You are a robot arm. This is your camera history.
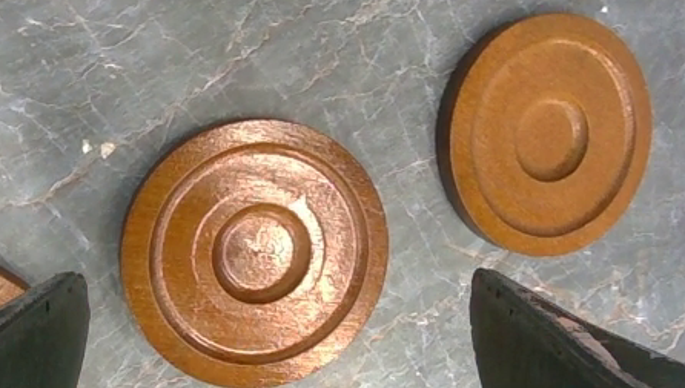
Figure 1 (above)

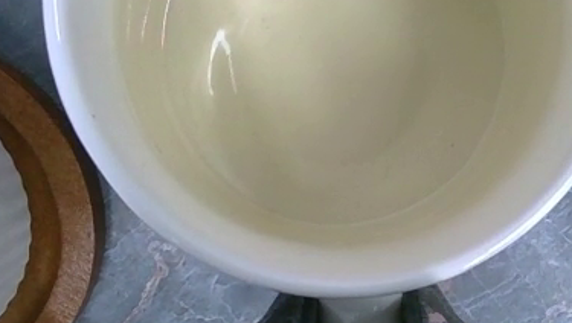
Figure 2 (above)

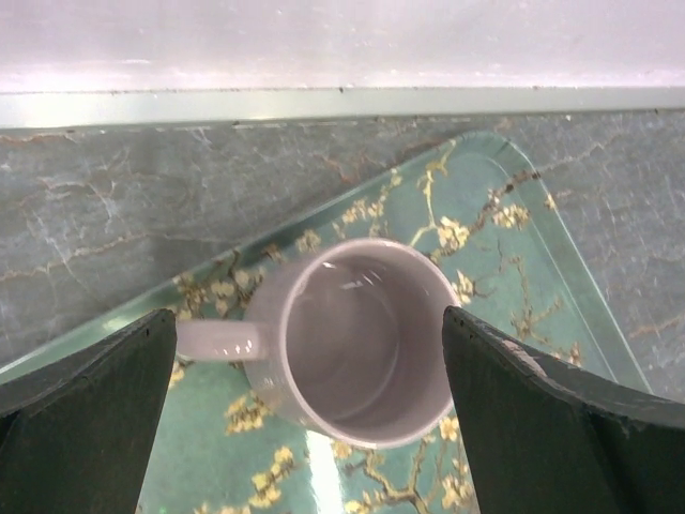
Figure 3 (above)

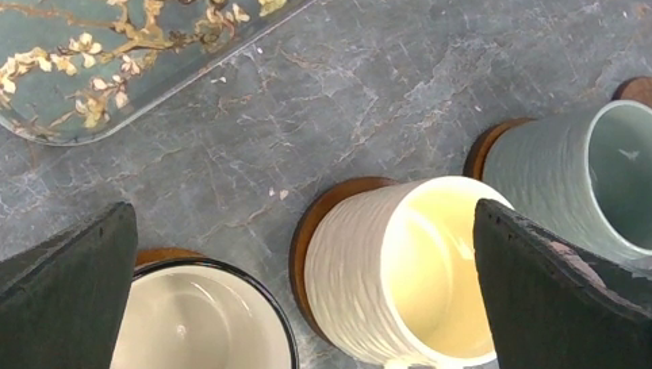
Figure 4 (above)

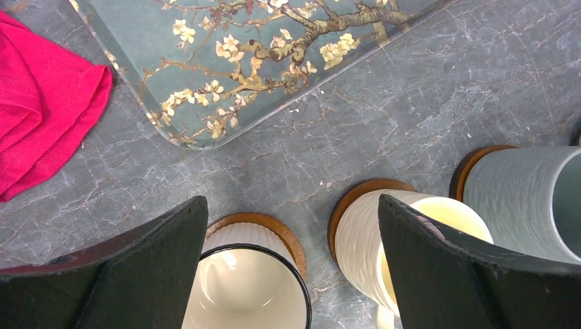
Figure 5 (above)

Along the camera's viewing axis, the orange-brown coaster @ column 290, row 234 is 27.6 cm out.
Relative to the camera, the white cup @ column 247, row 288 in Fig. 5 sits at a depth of 26.4 cm.
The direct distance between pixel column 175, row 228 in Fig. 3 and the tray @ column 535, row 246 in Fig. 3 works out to 25.5 cm.
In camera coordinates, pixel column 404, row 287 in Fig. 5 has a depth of 11.4 cm.
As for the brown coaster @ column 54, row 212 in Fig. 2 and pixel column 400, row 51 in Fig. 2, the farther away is the brown coaster @ column 54, row 212 in Fig. 2.
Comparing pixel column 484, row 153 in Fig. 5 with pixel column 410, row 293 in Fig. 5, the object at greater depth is pixel column 484, row 153 in Fig. 5.
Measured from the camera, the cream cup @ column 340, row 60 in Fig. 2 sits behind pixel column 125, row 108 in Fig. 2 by 2.6 cm.
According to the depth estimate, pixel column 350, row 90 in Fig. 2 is 13.4 cm from the camera.
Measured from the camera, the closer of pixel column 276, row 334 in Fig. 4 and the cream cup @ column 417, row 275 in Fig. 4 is pixel column 276, row 334 in Fig. 4.
